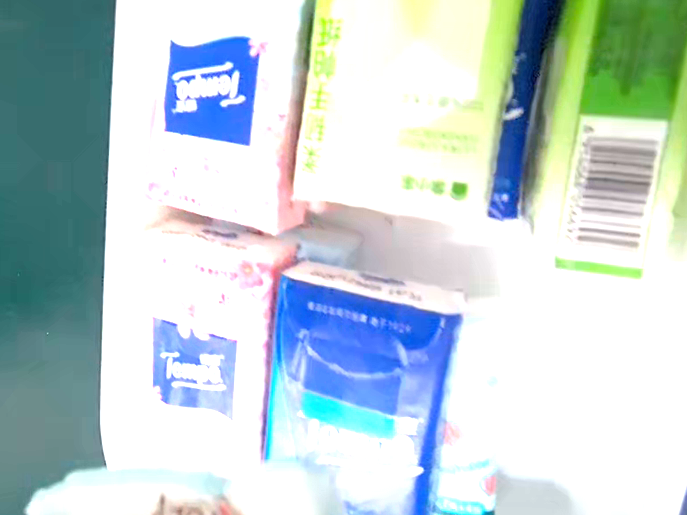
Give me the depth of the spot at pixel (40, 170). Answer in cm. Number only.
27.4
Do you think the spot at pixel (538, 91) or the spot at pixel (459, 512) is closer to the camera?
spot at pixel (538, 91)
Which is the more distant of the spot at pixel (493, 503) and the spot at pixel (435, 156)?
spot at pixel (493, 503)
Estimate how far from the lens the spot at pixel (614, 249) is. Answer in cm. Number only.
17.5
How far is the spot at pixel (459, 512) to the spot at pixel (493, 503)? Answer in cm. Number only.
1.1
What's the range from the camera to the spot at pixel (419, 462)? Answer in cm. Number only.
18.9
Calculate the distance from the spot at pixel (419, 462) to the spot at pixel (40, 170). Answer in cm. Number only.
21.4
